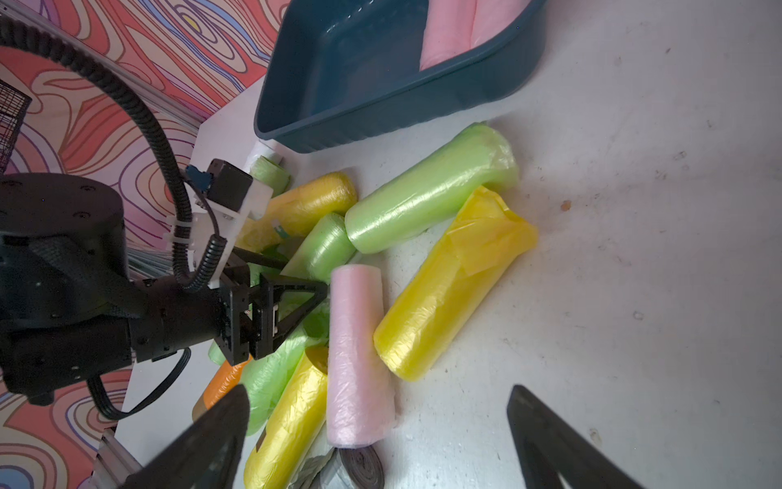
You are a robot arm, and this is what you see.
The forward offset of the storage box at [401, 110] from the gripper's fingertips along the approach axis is 9.4 inches.
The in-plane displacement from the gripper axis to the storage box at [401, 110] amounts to 0.8 inches right and 3.0 inches up.
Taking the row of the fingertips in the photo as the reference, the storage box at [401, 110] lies above it.
